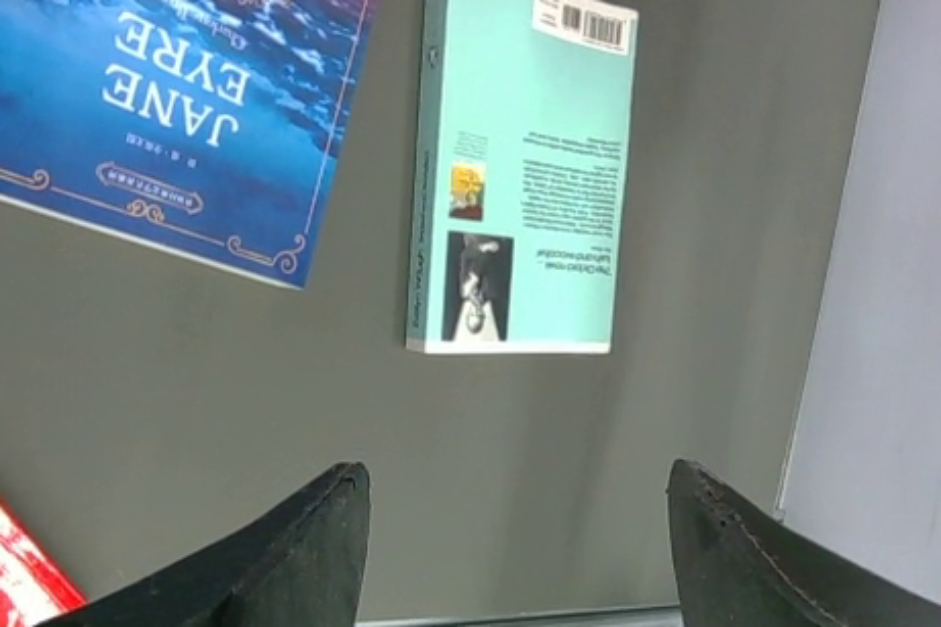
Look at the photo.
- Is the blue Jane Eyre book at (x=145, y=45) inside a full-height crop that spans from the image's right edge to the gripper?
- No.
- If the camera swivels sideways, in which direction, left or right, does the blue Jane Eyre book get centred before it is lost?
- Left.
